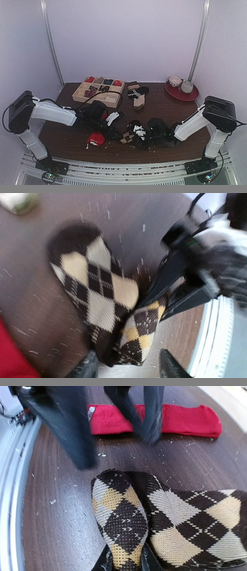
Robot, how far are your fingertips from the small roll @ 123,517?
approx. 3.4 cm
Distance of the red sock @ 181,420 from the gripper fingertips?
approx. 18.7 cm
